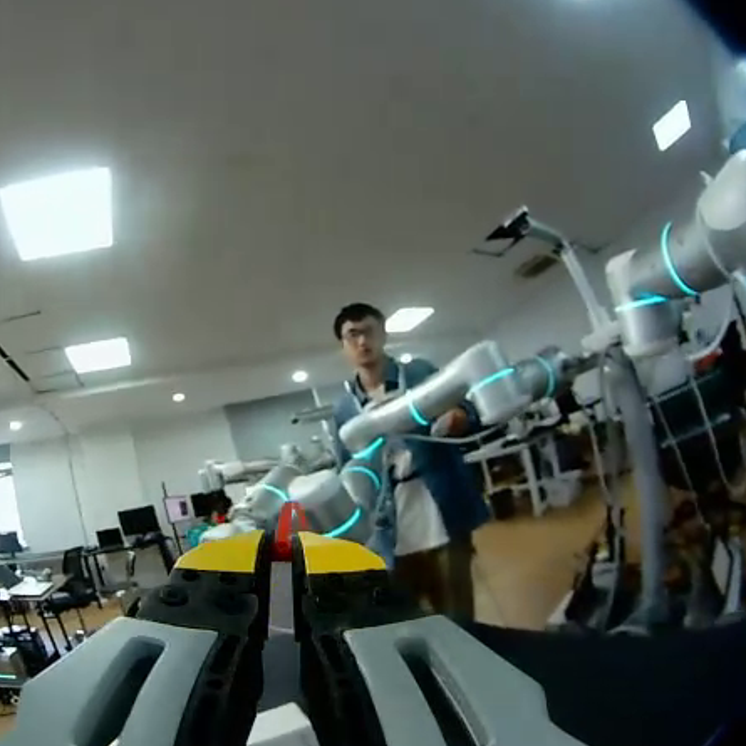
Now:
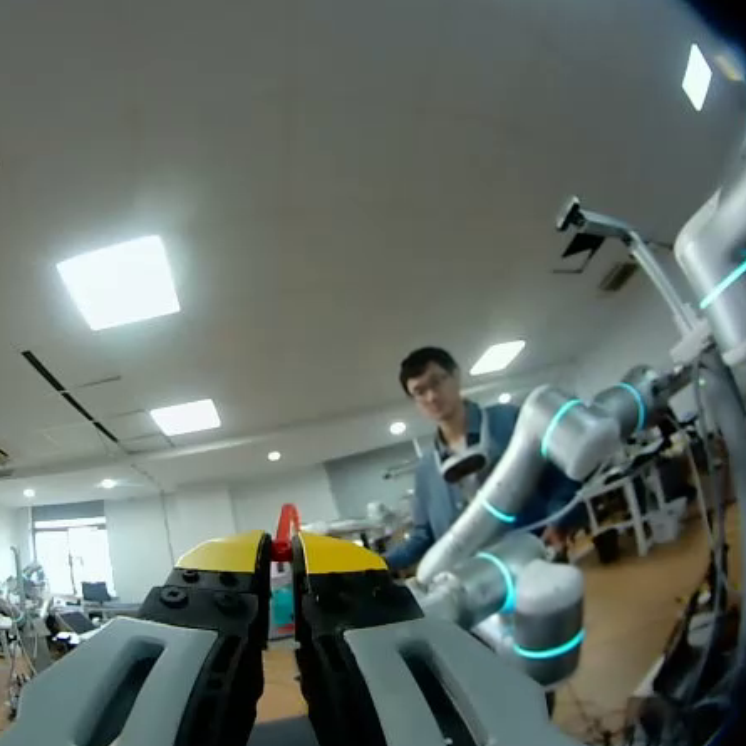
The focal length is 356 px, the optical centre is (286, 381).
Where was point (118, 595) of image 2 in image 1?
[28, 545]
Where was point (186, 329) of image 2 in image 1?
[116, 266]
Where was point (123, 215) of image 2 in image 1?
[77, 144]
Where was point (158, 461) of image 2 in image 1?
[66, 401]
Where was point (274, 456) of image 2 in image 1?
[178, 397]
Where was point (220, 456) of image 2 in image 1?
[127, 396]
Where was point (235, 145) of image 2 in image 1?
[206, 90]
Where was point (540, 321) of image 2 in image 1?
[451, 293]
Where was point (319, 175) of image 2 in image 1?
[277, 131]
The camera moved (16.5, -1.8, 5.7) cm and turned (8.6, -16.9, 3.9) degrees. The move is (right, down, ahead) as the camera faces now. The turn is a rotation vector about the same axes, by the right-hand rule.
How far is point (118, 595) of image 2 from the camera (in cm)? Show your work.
Same point in image 1: (28, 545)
Lens distortion: too large to triangulate
Depth by eye: about 436.9 cm
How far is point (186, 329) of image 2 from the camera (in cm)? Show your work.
Same point in image 1: (116, 266)
Lens distortion: too large to triangulate
Depth by eye: about 228.4 cm
